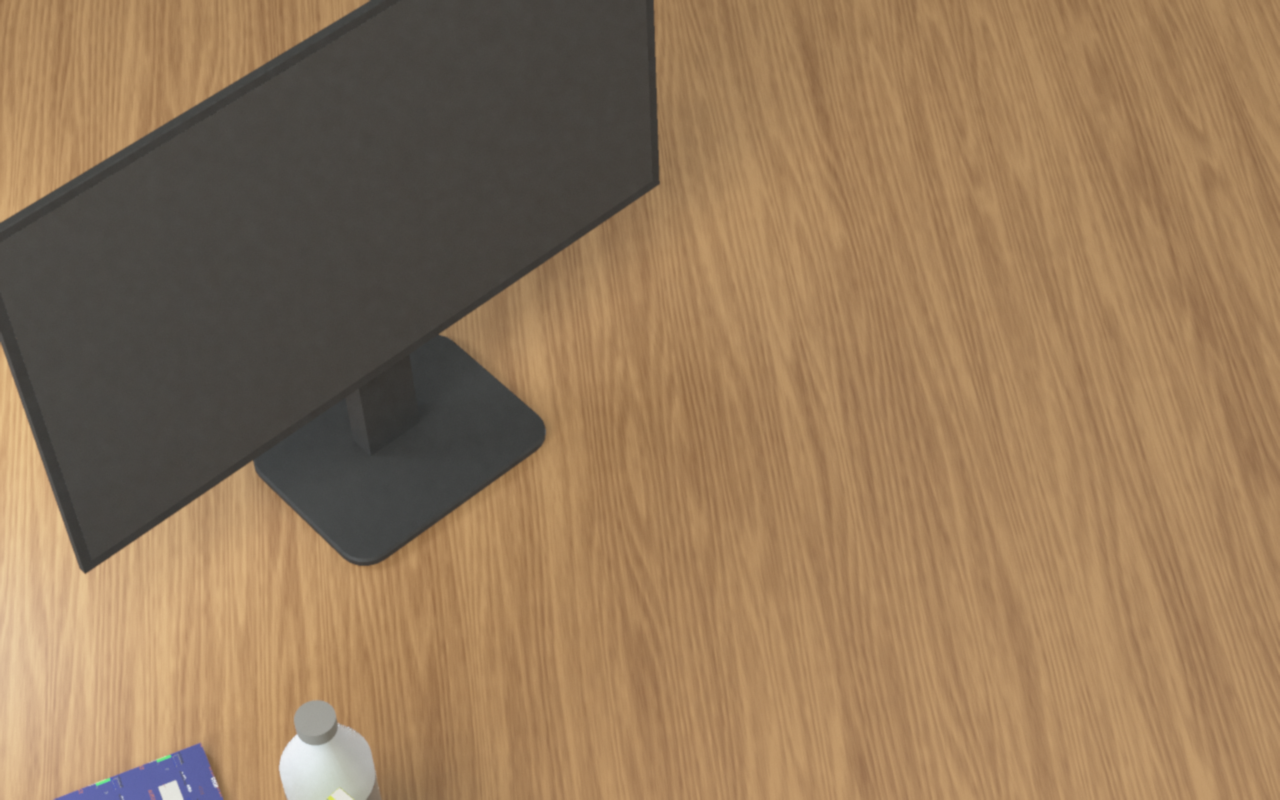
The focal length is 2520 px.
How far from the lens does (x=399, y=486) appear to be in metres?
2.177

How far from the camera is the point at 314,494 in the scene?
7.133 ft

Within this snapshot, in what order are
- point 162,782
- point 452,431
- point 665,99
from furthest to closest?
point 665,99 → point 452,431 → point 162,782

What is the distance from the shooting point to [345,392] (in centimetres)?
209.9

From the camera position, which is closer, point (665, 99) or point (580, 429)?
point (580, 429)

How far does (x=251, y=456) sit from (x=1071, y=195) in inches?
32.75

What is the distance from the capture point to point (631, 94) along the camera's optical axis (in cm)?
213.5

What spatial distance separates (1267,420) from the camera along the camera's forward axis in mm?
2208

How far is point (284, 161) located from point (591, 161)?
35.9cm

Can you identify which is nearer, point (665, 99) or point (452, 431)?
point (452, 431)

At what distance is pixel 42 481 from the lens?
2204 millimetres

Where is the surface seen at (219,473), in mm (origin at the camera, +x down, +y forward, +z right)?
(60, 2042, -341)

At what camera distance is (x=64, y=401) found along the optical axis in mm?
1857

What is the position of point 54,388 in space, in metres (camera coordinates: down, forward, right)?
(-0.008, 1.841, -0.428)

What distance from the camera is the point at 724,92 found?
248.6 centimetres

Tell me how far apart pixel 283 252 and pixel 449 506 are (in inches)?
12.86

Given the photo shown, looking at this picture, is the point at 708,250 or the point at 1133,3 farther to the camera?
the point at 1133,3

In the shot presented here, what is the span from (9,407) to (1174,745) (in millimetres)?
1058

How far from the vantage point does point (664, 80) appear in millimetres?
2499

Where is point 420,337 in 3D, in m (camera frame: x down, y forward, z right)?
(-0.053, 2.128, -0.186)

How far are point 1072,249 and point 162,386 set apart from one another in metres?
0.883

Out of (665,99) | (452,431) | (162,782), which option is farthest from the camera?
(665,99)

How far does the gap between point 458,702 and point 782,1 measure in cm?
88.4
